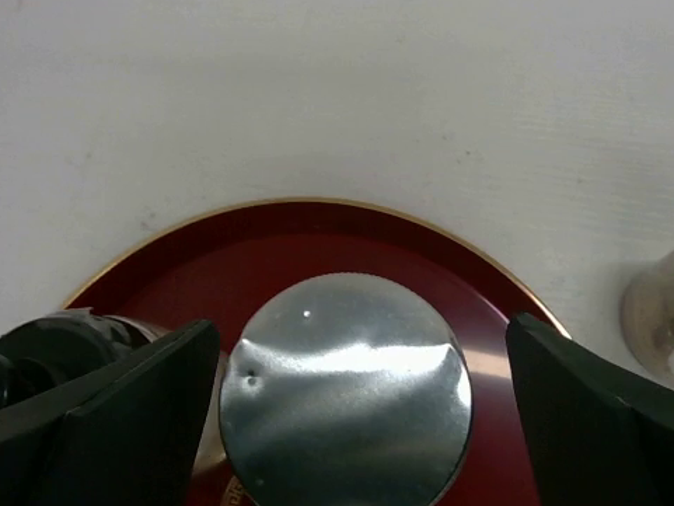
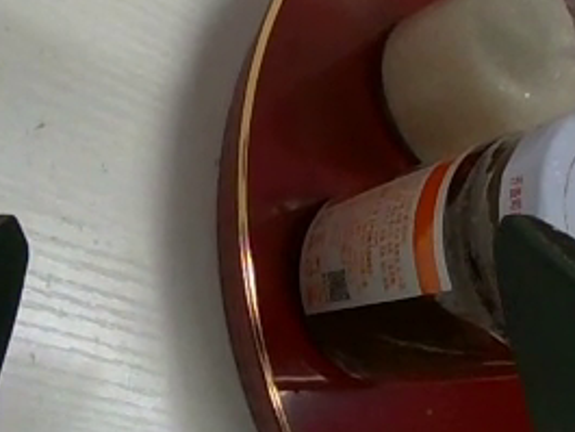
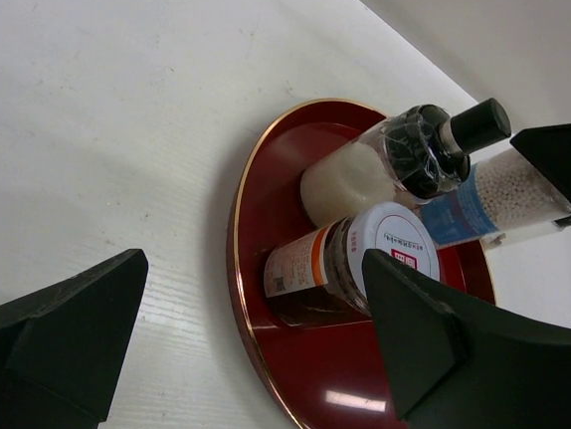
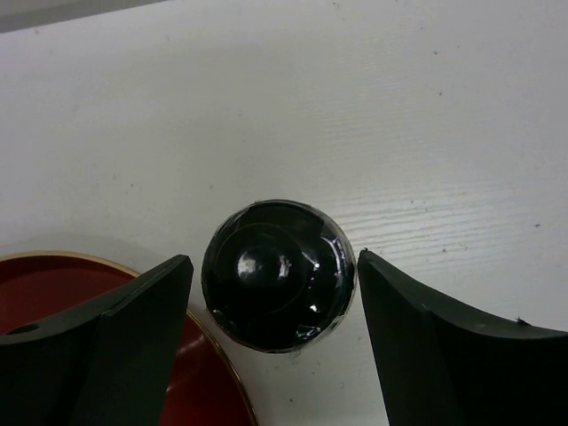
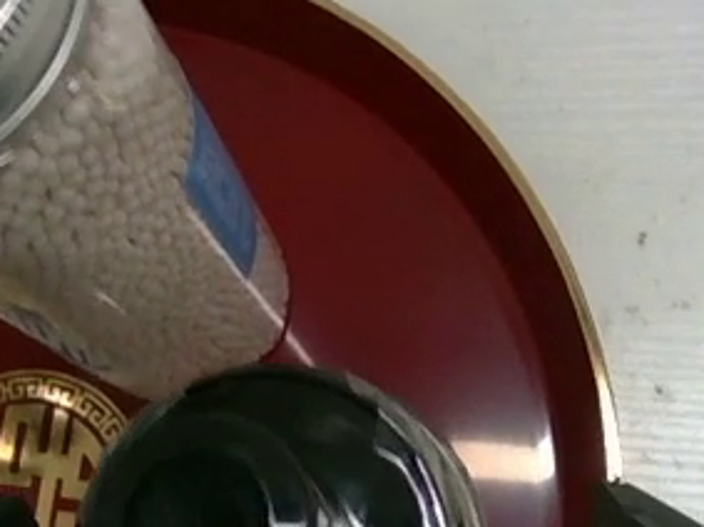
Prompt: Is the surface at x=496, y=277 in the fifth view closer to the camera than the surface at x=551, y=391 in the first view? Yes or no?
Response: no

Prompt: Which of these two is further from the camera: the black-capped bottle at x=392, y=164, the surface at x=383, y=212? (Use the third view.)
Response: black-capped bottle at x=392, y=164

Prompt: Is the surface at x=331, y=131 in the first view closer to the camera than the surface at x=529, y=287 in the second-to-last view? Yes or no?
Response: no

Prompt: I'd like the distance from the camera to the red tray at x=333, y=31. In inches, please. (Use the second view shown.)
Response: 11

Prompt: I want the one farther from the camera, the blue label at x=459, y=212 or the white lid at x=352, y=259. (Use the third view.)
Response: blue label

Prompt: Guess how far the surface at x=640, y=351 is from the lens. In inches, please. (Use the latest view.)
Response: 10

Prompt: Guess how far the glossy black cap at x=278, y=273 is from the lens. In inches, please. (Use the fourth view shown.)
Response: 5

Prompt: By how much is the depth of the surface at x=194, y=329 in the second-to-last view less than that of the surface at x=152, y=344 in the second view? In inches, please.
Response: 5

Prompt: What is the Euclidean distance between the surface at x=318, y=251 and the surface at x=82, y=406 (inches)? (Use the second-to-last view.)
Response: 3

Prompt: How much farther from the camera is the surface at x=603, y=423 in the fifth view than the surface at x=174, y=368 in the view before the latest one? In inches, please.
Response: 5

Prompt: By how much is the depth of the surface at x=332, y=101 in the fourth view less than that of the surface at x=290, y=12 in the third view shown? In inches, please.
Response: 5

